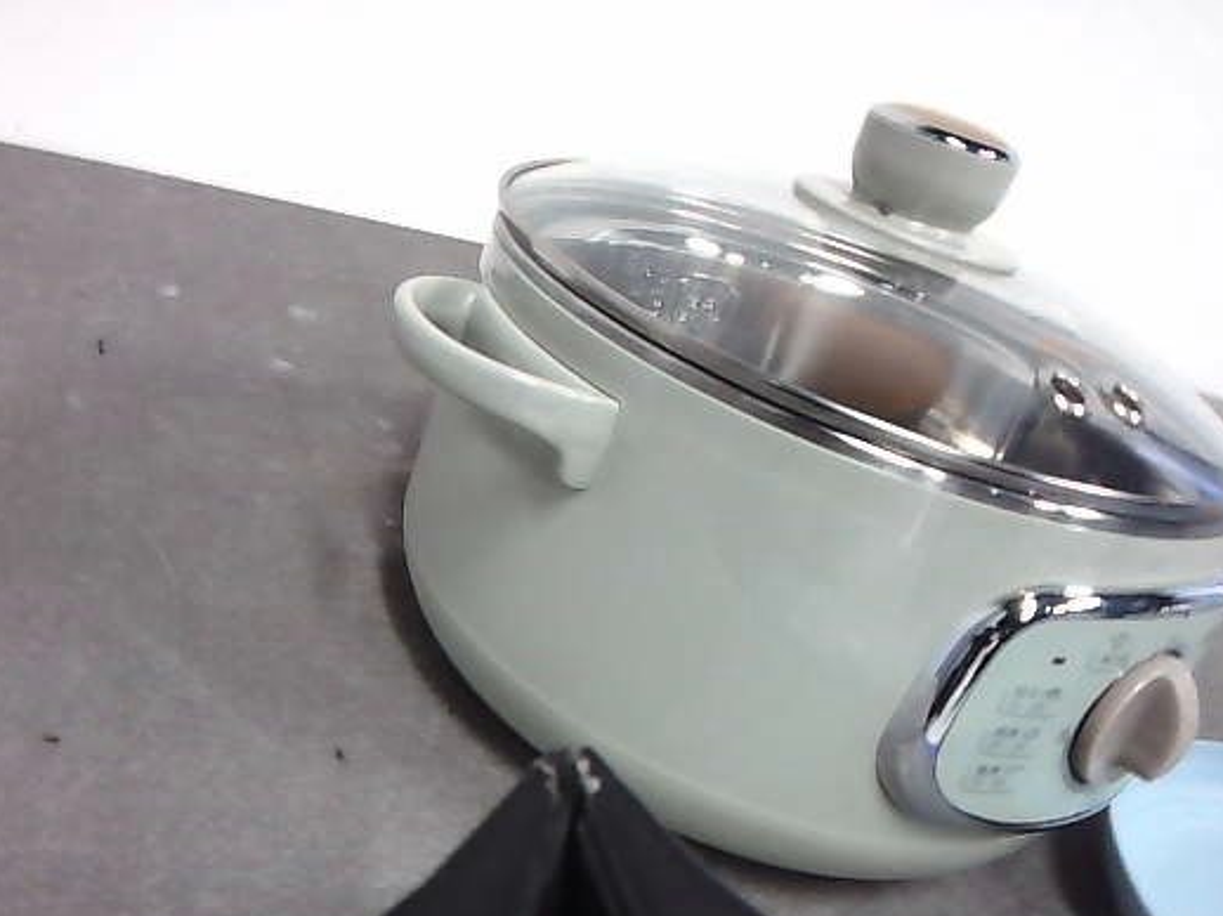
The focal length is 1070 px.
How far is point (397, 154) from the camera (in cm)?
74.8
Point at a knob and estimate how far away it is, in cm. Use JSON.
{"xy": [1136, 730], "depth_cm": 26.6}
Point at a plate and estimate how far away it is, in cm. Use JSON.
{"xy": [1210, 839], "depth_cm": 38.2}
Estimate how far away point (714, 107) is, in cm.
78.4
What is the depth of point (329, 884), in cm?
26.4
